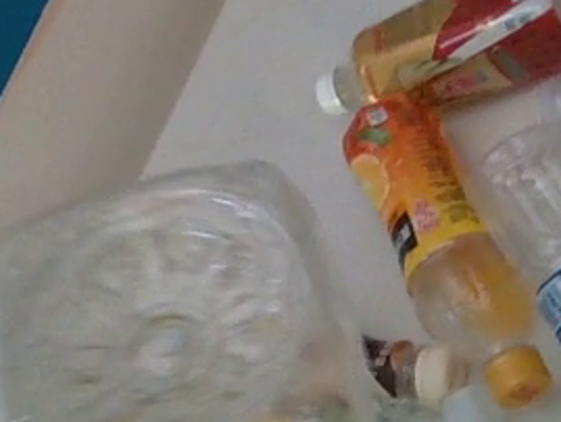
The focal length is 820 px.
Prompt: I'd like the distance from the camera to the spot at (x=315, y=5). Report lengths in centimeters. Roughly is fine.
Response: approx. 70 cm

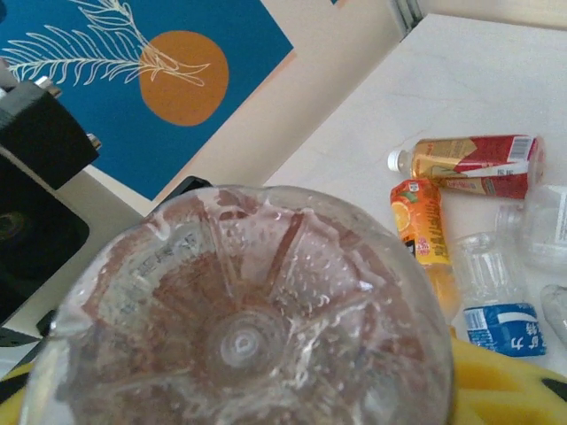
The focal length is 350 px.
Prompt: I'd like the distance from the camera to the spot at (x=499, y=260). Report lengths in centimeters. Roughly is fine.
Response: approx. 34 cm

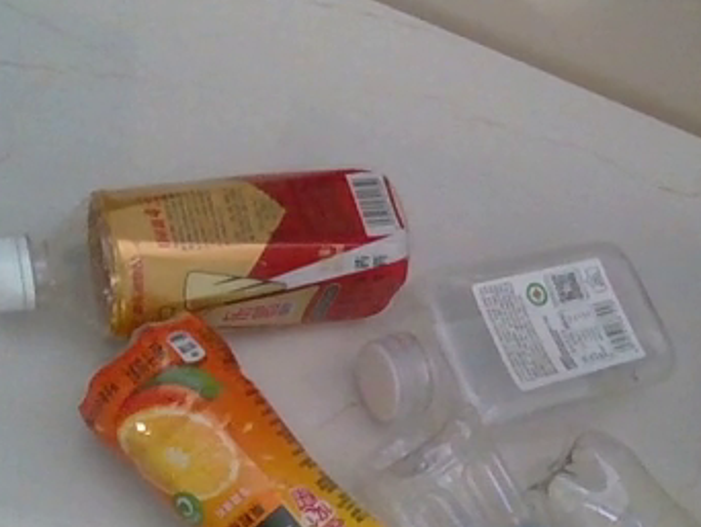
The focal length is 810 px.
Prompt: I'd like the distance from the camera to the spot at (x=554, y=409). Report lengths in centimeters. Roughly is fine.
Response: approx. 38 cm

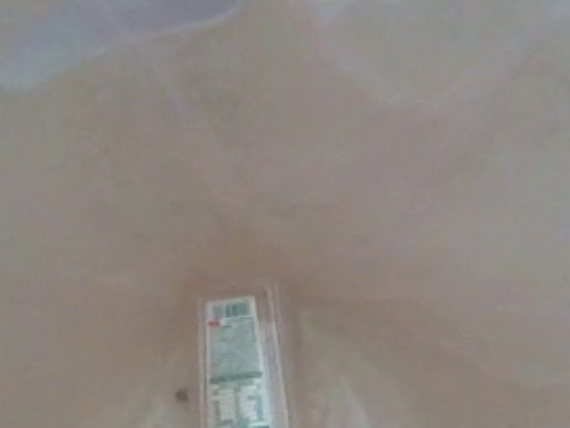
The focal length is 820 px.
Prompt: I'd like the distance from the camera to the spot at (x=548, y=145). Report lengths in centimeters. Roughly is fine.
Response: approx. 29 cm

